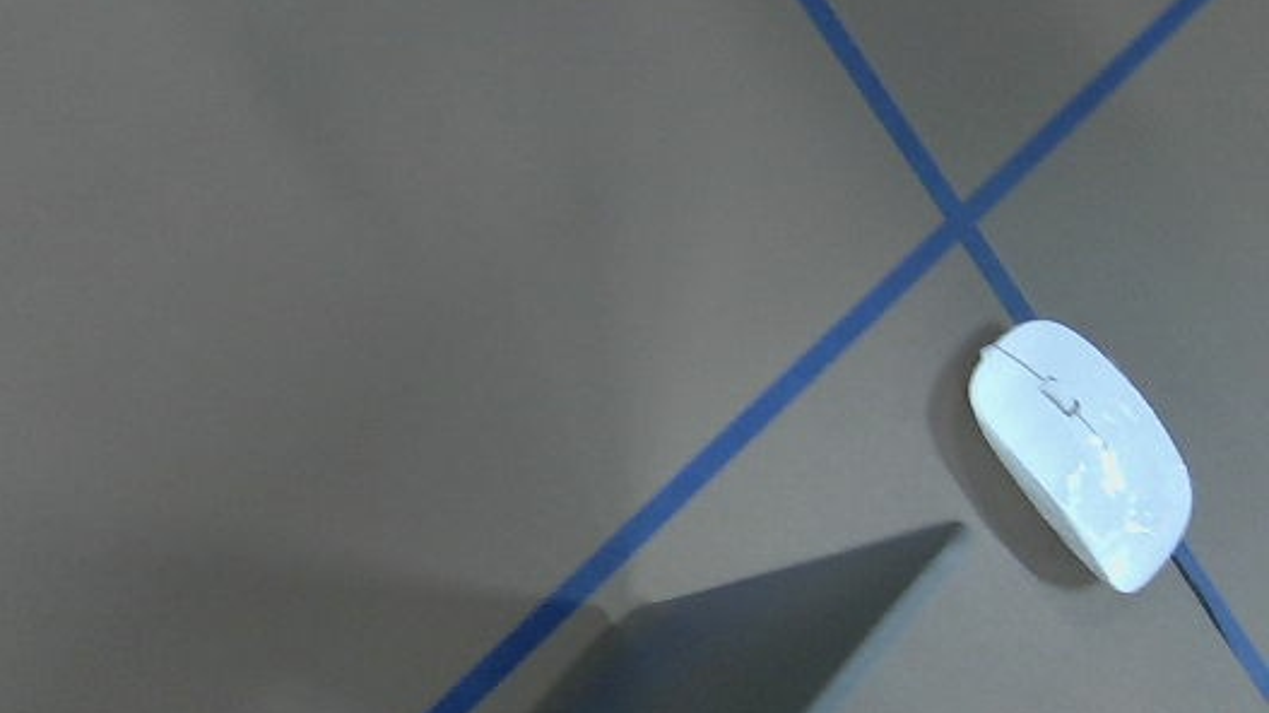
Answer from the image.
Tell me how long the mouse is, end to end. about 107 millimeters
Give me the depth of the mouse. about 409 millimeters
